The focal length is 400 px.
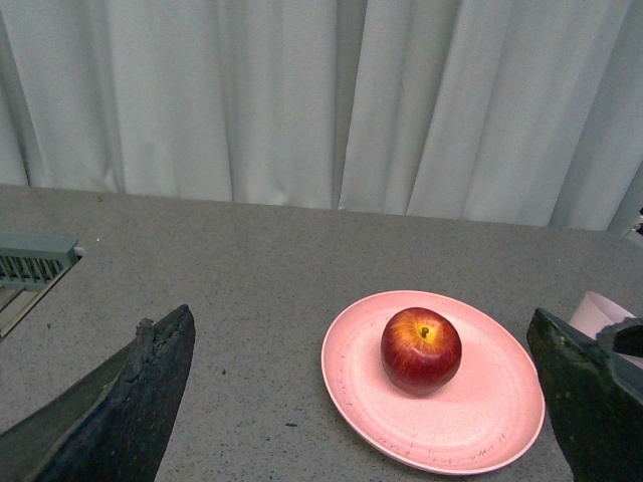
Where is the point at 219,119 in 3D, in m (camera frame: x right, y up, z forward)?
(-0.174, 0.217, 0.685)

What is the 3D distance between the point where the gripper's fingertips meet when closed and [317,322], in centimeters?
40.7

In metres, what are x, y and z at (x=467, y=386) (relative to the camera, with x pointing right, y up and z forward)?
(0.156, -0.148, 0.424)

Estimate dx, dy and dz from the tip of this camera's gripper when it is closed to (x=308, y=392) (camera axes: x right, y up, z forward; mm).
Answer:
(-23, -131, 311)

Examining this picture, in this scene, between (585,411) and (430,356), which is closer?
(585,411)

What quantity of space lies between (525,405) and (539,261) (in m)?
0.32

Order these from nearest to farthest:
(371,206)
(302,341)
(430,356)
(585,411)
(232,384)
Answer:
(585,411)
(430,356)
(232,384)
(302,341)
(371,206)

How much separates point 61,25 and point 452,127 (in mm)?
637

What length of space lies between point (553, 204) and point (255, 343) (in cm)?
59.6

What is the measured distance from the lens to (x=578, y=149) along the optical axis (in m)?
0.70

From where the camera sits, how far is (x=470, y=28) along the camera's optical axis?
0.57m

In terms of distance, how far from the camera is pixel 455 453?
360 mm

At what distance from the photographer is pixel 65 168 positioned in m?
0.76

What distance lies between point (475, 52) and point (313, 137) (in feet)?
0.91

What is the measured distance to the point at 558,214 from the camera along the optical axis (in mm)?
765

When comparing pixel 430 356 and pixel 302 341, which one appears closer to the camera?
pixel 430 356

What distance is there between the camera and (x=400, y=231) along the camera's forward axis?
2.319 feet

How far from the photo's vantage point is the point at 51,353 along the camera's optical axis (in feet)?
1.45

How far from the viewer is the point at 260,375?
1.407ft

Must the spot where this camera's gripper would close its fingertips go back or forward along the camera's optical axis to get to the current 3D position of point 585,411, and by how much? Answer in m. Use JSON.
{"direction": "back", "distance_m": 0.022}

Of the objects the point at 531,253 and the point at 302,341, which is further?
the point at 531,253

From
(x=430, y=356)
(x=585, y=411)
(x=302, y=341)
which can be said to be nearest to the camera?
(x=585, y=411)

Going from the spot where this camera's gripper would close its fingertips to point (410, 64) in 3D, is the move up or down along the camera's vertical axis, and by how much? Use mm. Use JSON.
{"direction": "up", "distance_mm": 299}

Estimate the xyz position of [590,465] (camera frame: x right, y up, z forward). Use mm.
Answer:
(54, -44, 79)

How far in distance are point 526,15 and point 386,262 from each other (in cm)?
41.0

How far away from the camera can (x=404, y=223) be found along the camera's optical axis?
28.84 inches

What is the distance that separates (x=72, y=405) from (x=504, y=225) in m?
0.79
